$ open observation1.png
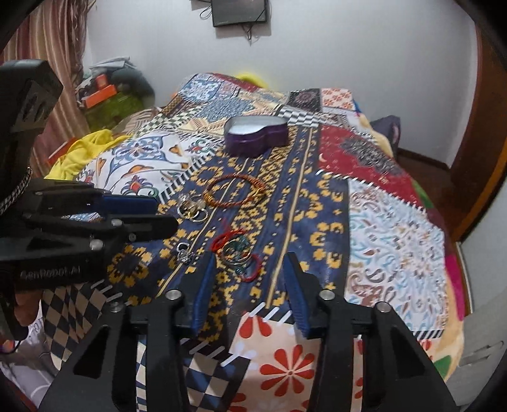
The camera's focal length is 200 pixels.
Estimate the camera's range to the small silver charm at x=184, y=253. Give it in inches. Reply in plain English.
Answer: In camera coordinates, the small silver charm at x=184, y=253 has a depth of 5.8 in.
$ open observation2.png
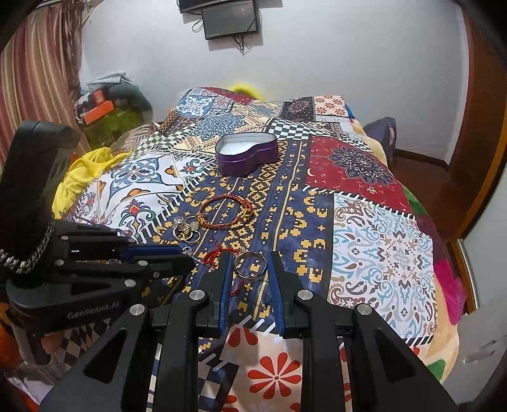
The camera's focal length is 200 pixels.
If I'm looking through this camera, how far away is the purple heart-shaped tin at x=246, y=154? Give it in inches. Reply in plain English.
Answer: The scene depth at the purple heart-shaped tin at x=246, y=154 is 10.3 in.
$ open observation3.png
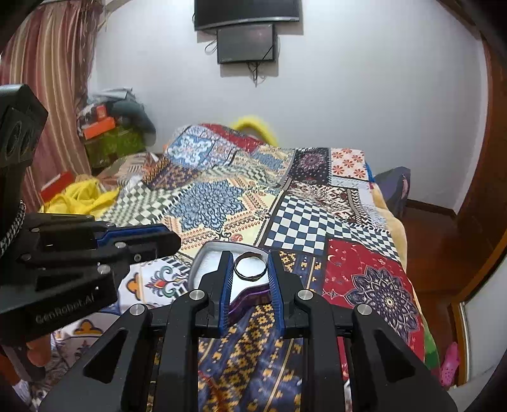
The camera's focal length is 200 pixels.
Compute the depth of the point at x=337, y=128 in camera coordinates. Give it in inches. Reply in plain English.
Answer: The point at x=337, y=128 lies at roughly 46.0 in from the camera.
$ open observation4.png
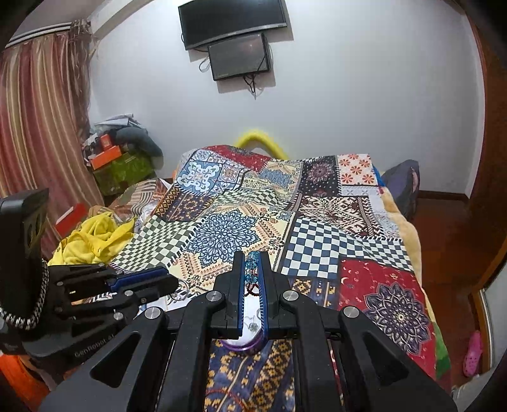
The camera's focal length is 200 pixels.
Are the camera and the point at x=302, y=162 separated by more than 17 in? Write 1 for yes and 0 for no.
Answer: 1
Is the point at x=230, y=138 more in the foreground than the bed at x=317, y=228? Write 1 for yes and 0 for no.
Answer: 0
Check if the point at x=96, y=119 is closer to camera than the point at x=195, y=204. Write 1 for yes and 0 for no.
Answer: 0
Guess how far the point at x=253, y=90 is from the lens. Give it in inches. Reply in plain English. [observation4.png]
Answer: From where the picture was taken, the point at x=253, y=90 is about 45.8 in away.
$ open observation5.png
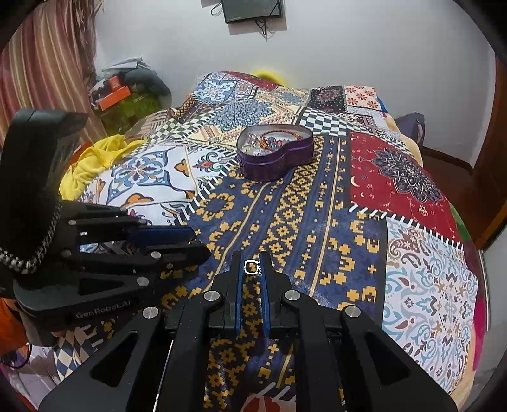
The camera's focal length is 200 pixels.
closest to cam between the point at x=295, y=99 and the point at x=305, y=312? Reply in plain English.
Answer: Looking at the point at x=295, y=99 and the point at x=305, y=312, the camera sits closer to the point at x=305, y=312.
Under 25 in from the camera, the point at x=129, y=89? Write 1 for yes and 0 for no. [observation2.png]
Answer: 0
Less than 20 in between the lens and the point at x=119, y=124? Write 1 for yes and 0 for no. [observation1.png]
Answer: 0
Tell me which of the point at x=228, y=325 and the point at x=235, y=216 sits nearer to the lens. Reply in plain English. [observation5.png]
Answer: Between the point at x=228, y=325 and the point at x=235, y=216, the one more in the foreground is the point at x=228, y=325.
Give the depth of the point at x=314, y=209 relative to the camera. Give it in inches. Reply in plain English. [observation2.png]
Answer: The point at x=314, y=209 appears at a camera distance of 7.7 in.
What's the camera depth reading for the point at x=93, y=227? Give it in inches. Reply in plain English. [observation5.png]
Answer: Measured from the camera, the point at x=93, y=227 is 4.6 in away.
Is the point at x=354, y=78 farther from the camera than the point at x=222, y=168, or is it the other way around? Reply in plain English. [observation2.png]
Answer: Out of the point at x=354, y=78 and the point at x=222, y=168, the one further from the camera is the point at x=354, y=78.
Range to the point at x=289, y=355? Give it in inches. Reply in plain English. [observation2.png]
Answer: By my estimate, the point at x=289, y=355 is 4.2 in from the camera.
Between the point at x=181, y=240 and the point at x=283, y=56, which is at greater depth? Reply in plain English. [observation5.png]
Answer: Between the point at x=181, y=240 and the point at x=283, y=56, the more distant from the lens is the point at x=283, y=56.
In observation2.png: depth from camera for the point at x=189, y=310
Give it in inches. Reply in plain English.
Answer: Seen from the camera, the point at x=189, y=310 lies at a depth of 2.6 in.
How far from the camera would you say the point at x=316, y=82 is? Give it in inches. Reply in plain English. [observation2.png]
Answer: In camera coordinates, the point at x=316, y=82 has a depth of 45.6 in.
